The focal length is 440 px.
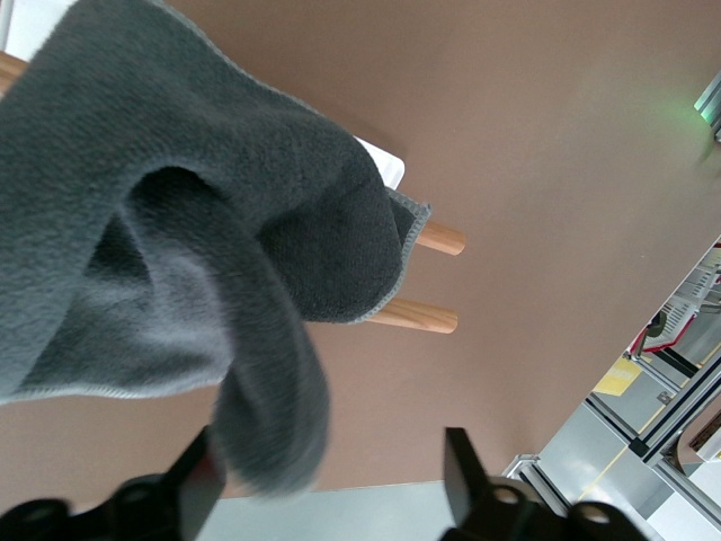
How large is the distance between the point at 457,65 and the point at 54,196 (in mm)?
292

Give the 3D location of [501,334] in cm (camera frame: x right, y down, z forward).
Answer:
(16.4, 7.0, 52.0)

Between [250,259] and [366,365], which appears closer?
[250,259]

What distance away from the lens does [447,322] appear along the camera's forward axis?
0.857ft

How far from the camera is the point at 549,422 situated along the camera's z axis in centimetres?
71.5

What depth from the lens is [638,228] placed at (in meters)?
0.53

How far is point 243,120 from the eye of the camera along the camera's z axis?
0.379ft

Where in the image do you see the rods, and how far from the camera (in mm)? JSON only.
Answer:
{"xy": [434, 237], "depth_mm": 247}

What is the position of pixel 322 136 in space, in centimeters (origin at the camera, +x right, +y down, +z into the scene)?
(-1.2, -4.1, 13.0)

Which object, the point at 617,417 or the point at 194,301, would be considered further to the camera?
the point at 617,417

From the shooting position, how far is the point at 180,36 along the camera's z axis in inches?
4.54

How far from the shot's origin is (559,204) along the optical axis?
1.447 ft

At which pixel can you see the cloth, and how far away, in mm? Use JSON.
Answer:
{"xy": [170, 225], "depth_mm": 105}

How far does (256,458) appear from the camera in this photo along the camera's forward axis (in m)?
0.11

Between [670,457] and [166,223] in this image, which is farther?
[670,457]

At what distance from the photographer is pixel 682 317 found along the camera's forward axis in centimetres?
182.4

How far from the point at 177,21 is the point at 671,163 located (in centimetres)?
54.8

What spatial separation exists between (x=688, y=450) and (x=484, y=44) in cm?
136.4

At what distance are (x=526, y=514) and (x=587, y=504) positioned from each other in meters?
0.02
